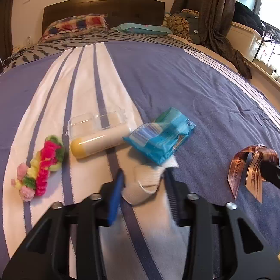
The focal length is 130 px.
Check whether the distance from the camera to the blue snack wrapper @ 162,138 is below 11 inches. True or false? True.
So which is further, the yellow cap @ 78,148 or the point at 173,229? The yellow cap @ 78,148.
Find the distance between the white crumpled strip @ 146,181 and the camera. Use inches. Approx. 4.4 inches.
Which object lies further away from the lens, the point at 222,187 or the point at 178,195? The point at 222,187.
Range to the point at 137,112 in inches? Approx. 7.1 inches.
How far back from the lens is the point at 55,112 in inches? Approx. 6.8 inches.
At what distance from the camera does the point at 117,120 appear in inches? Approx. 6.6 inches.
